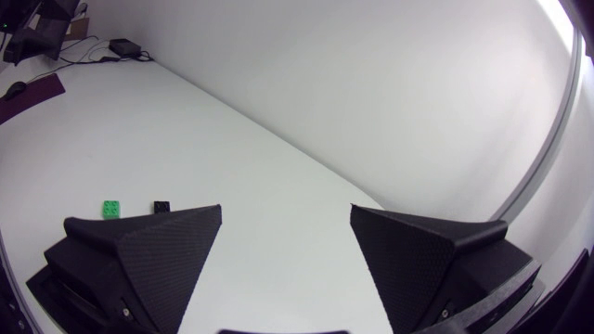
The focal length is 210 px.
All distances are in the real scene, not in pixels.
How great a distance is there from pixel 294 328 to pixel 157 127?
57.6 centimetres

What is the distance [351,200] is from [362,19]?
1.879 feet

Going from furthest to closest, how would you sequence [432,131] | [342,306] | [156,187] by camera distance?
[432,131] → [156,187] → [342,306]

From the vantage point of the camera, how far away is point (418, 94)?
0.549m

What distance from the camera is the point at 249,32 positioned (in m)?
0.651

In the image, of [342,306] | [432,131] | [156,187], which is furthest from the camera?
[432,131]

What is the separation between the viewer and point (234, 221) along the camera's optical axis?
0.400 m

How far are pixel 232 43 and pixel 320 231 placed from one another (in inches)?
27.42

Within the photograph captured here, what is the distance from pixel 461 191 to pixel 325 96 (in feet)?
2.069

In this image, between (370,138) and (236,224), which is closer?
(236,224)

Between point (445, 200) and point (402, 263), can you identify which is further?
point (445, 200)

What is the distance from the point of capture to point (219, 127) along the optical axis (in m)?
0.642

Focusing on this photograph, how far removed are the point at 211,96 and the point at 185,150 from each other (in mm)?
376

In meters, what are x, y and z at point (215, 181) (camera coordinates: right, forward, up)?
(-0.167, 0.461, -0.057)

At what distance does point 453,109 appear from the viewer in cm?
51.7

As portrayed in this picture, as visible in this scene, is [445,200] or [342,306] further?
[445,200]

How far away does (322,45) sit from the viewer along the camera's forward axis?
59.5 centimetres

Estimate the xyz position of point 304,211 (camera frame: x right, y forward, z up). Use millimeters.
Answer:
(39, 513, -136)

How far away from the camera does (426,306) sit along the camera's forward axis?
4.5 centimetres

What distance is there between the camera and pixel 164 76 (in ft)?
2.495

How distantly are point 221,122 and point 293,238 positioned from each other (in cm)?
44.4

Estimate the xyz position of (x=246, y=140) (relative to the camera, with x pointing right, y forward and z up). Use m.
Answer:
(-0.133, 0.649, 0.049)

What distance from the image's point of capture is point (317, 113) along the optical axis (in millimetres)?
691
